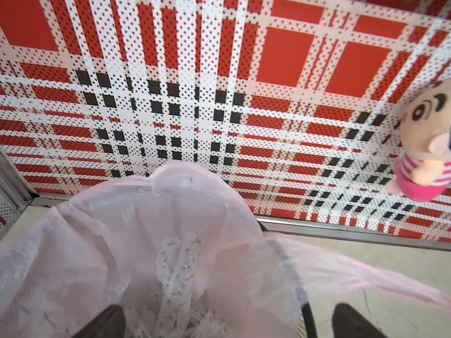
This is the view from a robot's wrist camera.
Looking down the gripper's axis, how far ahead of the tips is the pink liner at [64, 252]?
around 7.7 cm
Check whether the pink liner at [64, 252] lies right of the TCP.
no
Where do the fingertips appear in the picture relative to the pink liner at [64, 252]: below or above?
below
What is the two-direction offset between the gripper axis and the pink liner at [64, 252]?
13.4 cm to the left; 3.5 cm down
